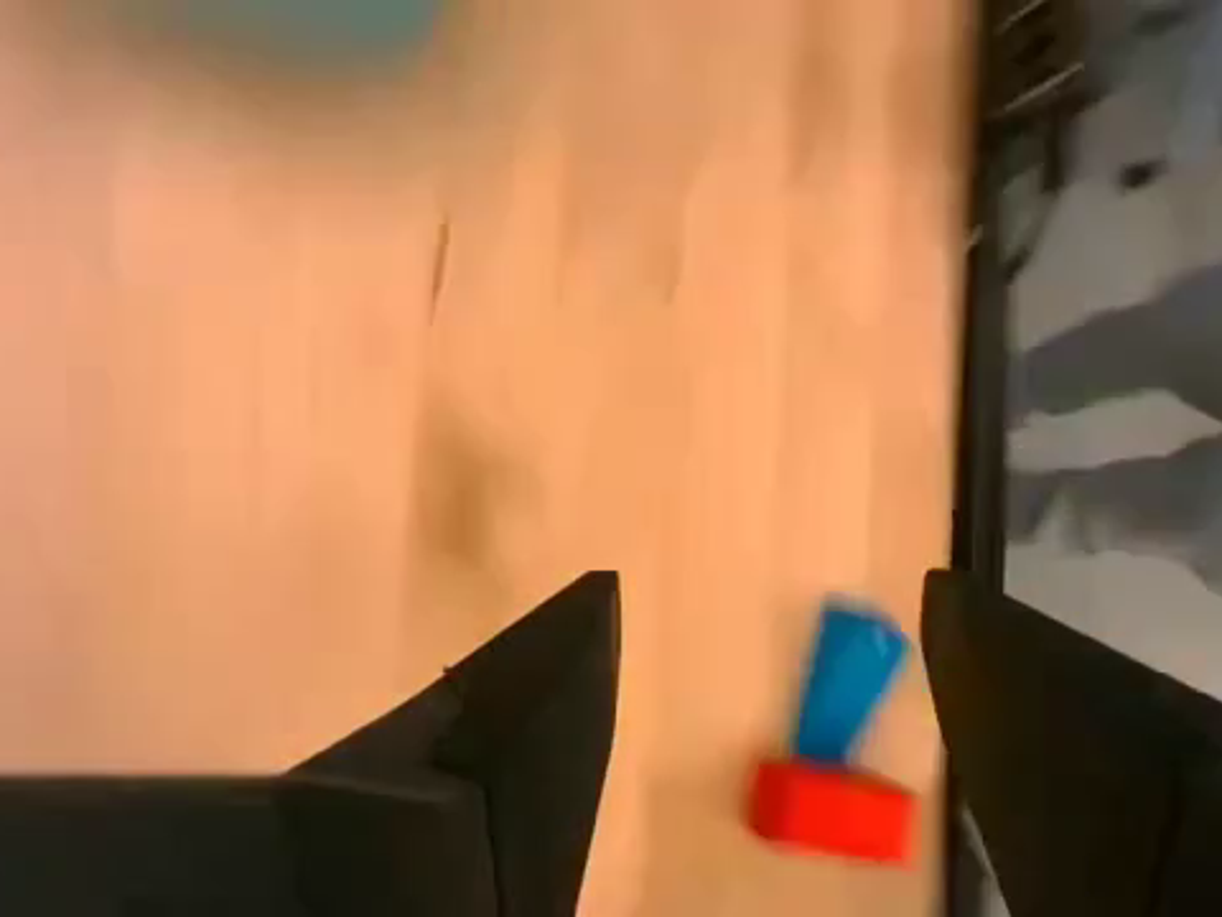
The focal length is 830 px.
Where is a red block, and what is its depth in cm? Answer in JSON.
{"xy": [826, 811], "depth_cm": 33.8}
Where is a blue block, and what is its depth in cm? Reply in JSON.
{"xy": [861, 645], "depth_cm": 36.1}
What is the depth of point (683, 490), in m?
0.340
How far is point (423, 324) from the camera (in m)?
0.302
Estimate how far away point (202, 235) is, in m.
0.273
